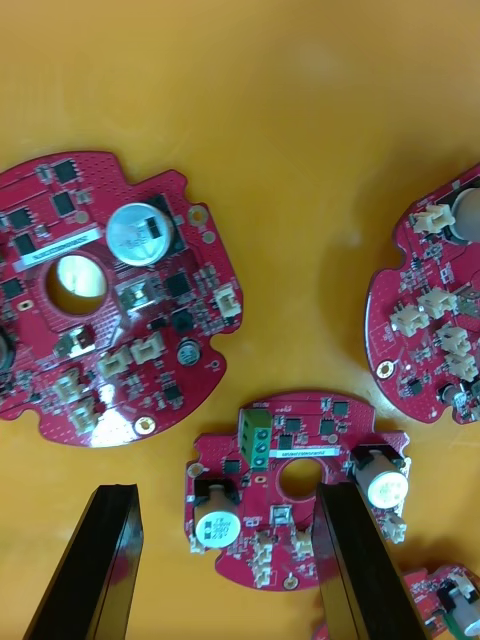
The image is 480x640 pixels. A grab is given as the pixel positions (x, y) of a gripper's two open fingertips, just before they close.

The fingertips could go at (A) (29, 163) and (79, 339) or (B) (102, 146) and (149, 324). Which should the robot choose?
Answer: B

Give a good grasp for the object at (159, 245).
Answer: [[133, 166], [158, 299]]

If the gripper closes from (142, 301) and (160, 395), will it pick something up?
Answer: Yes

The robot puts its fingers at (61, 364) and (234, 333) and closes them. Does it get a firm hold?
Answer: No

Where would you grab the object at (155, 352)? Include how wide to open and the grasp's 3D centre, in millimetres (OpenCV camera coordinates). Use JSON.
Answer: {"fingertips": [[140, 297], [156, 398]], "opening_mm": 32, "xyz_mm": [-25, 12, 121]}

